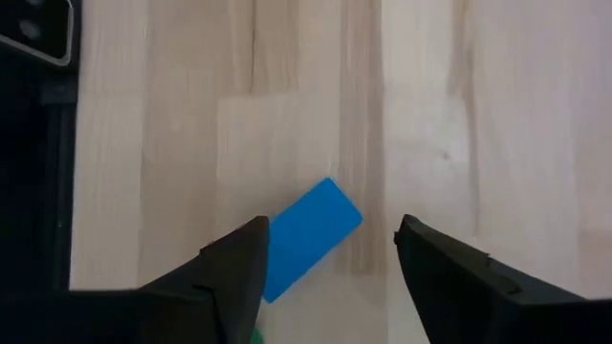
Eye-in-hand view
- How much lateral travel brings the tool tip in line with the loose blue block? Use a full sentence.
- Compared with the fingertips, the loose blue block sits off to the side by 1.1 cm left.
- How far is the loose blue block in front of your fingers, counting only the direction they point? Use a full sentence.
- Measured along the approach axis, the fingertips are short of the loose blue block by 3.7 cm.
- In the wrist image, what vertical offset does the loose blue block have from the end effector's pointing axis? Use a full sentence.
- In the gripper's frame, the loose blue block sits relative to its pointing line, up or down, at 2.8 cm down.
